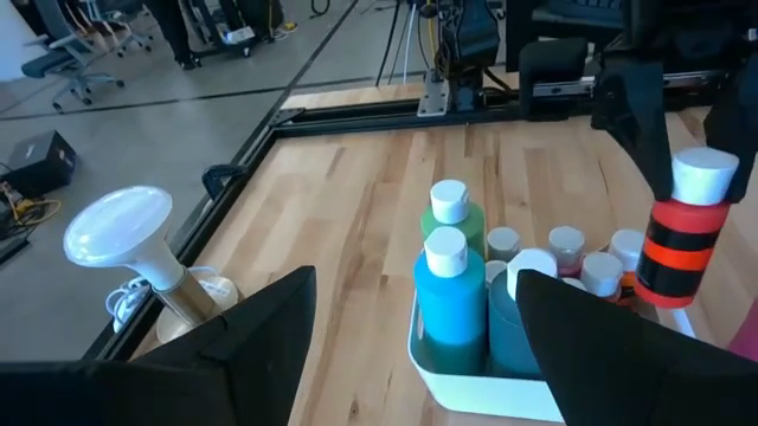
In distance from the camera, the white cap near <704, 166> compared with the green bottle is closer.
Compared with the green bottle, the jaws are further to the left in the image.
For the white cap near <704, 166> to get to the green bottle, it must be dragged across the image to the left.
